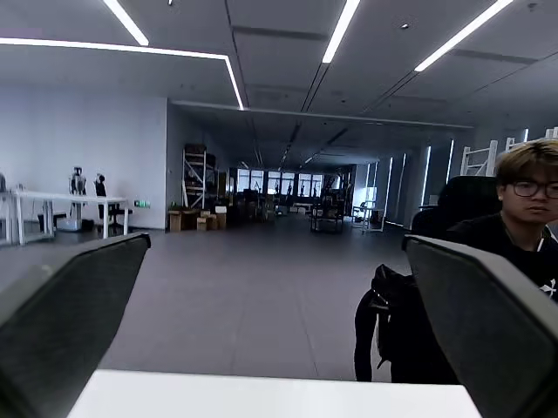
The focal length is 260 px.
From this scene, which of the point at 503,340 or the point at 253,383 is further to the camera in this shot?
the point at 253,383

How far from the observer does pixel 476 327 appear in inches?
2.43

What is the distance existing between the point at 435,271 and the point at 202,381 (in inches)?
14.96

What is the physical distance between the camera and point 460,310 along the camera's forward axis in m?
0.07

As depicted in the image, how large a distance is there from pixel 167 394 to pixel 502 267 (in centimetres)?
40.1

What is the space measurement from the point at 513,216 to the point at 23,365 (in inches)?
39.46

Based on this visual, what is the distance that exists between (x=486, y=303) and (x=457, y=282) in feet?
0.03

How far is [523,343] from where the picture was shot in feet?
0.16

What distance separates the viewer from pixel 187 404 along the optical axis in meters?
0.33

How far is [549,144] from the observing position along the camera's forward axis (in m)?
0.67

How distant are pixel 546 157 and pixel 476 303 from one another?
2.945 ft

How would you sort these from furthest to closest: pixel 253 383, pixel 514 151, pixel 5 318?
1. pixel 514 151
2. pixel 253 383
3. pixel 5 318

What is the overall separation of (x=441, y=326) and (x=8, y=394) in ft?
0.32

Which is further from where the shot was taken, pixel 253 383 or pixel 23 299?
pixel 253 383

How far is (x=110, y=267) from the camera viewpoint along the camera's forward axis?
7.7 cm

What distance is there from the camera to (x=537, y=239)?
0.75m

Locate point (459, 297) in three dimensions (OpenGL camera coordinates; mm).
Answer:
(46, -19, -68)

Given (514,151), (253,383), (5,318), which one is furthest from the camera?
(514,151)

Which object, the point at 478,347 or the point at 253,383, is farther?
the point at 253,383

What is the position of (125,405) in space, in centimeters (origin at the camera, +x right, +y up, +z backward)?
(-18.7, -22.2, -32.1)

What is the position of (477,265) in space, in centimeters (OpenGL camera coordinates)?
(4.7, -1.0, -6.2)

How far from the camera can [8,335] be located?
4.5 cm

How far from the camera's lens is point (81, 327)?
6.3 cm
